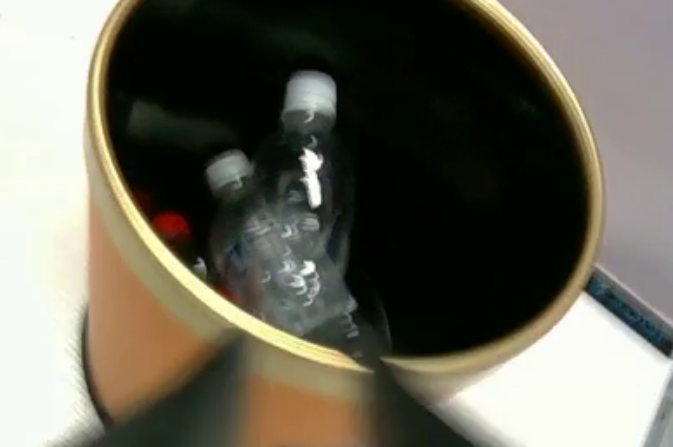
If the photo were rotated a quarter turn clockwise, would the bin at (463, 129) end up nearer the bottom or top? bottom
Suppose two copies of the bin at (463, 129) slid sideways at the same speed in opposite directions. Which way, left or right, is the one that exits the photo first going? right
